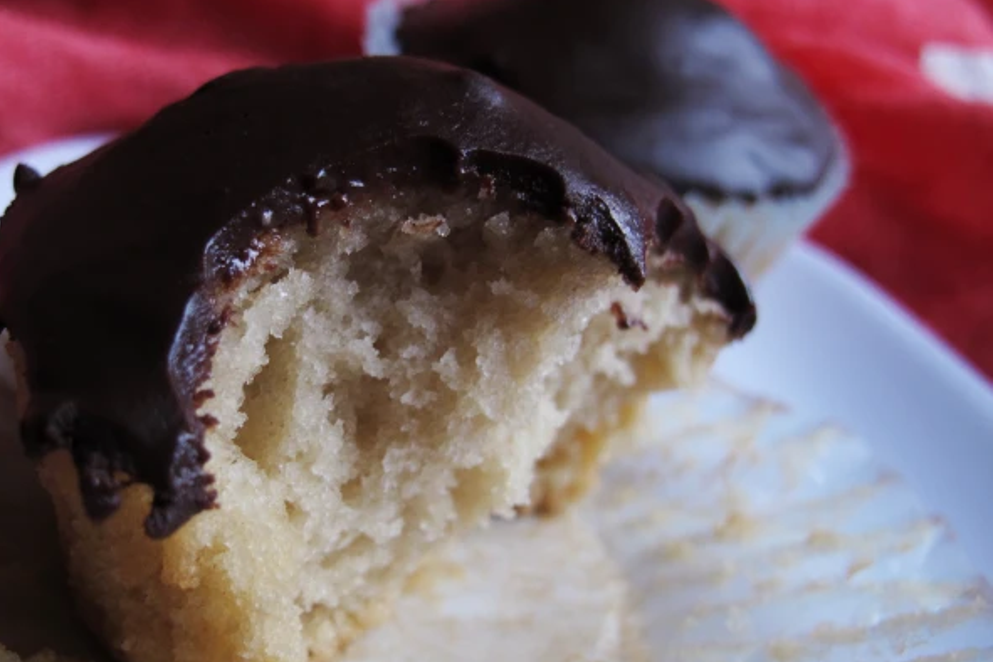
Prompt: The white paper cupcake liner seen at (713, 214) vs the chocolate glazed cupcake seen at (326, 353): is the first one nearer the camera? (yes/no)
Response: no

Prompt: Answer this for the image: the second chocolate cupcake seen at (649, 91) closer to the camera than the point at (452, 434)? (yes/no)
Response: no

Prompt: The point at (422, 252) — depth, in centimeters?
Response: about 15.6 cm

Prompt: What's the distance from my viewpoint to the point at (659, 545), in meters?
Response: about 0.196 m

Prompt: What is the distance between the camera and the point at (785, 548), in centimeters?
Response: about 18.9 cm

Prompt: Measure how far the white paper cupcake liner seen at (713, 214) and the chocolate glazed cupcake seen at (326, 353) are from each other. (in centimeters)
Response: about 7.6 cm

